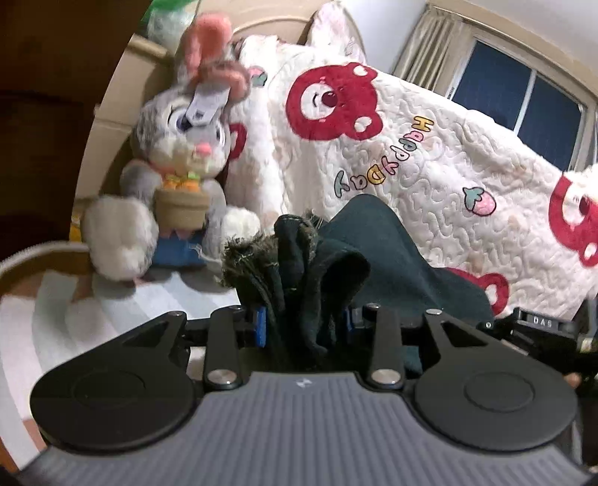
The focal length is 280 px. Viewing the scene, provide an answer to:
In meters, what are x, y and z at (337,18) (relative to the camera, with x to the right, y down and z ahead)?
(0.164, -0.956, 0.972)

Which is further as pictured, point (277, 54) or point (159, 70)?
point (277, 54)

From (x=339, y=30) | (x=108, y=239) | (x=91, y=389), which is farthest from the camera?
(x=339, y=30)

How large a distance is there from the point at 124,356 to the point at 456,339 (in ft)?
0.338

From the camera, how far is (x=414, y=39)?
1610 millimetres

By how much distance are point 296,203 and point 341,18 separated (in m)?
1.053

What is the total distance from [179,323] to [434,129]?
20.56 inches

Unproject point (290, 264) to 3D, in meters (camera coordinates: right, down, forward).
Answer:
(-0.005, 0.014, 0.127)

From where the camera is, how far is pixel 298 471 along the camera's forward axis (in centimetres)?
3.6

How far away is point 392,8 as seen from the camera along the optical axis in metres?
1.331

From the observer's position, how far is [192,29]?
340 mm

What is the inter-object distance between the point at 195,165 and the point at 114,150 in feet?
0.586

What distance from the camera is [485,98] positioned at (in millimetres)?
1578

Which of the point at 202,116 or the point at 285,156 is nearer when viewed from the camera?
the point at 202,116

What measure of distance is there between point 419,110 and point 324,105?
0.619ft

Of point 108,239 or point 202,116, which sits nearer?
point 108,239

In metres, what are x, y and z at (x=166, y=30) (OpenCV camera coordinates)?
(-0.227, -0.343, 0.340)

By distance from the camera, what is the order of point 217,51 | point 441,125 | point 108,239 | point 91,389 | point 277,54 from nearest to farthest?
point 91,389, point 108,239, point 217,51, point 441,125, point 277,54

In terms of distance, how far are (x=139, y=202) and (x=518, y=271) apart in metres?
0.637

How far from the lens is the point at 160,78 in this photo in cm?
39.9

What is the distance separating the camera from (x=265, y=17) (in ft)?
2.525

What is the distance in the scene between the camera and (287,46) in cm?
56.9

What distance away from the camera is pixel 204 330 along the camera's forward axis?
0.089 metres
